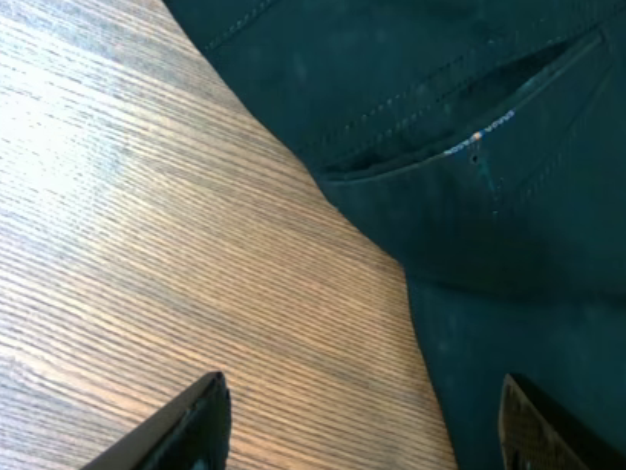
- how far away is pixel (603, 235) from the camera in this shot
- ~0.164 metres
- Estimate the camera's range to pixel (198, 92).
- ~0.215 metres
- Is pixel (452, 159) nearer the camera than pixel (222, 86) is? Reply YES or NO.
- YES
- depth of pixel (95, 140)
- ~0.211 metres
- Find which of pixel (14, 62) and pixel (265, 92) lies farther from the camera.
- pixel (14, 62)
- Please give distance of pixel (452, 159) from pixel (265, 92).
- ~0.062 metres
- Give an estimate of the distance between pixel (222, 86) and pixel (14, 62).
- ~0.080 metres
